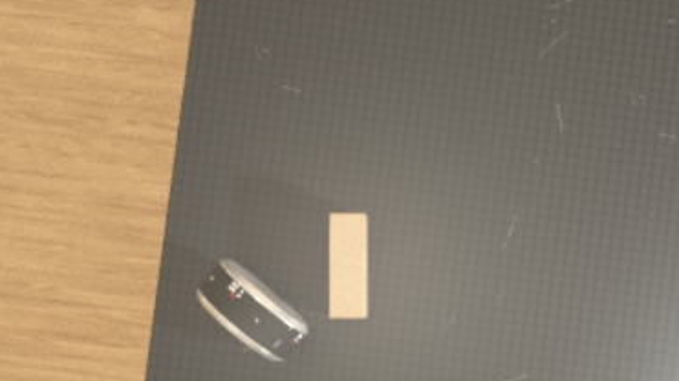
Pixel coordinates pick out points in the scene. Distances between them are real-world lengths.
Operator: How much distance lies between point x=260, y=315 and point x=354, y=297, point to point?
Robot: 8 cm.
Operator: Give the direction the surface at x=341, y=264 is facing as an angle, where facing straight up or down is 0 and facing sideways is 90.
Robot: 0°.
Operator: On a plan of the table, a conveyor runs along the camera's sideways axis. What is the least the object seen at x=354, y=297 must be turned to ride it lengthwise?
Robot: 90°.
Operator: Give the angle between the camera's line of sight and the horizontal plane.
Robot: 82°.
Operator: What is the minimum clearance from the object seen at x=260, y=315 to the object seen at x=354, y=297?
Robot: 2 cm.
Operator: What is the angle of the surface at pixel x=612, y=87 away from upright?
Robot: 90°.
